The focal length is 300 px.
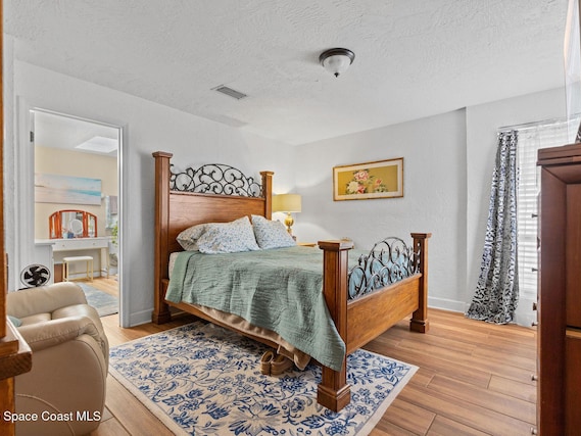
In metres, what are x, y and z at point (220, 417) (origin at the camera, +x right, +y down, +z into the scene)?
(-0.39, 1.11, 1.66)

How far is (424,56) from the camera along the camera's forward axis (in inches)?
92.5

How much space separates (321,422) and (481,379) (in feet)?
4.09

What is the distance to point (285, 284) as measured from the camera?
2021mm

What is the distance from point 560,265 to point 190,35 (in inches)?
94.0

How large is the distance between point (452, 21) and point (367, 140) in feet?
7.82

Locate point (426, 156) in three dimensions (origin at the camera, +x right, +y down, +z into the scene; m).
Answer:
(1.72, -0.78, 3.78)

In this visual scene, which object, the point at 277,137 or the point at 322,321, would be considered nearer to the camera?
the point at 322,321

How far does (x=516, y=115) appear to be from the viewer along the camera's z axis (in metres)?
3.16

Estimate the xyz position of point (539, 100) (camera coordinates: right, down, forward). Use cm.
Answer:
(253, -119, 304)

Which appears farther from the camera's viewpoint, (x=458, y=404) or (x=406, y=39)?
(x=406, y=39)

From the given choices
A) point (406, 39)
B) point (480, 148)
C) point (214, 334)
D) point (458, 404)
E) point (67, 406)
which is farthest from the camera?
point (480, 148)

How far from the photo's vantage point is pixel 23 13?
1.87 m

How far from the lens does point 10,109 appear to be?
2.23m

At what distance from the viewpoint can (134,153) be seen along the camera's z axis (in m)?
3.14

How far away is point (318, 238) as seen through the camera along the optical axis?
4913 mm

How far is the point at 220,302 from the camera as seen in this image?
245 cm

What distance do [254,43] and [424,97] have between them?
1.93 m

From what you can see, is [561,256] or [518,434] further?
[518,434]

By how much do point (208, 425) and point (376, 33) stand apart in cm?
264

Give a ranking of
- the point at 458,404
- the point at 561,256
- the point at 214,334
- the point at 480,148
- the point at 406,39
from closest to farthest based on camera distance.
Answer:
the point at 561,256
the point at 458,404
the point at 406,39
the point at 214,334
the point at 480,148

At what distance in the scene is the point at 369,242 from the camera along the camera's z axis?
4.29 meters

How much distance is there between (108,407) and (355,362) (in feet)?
5.46
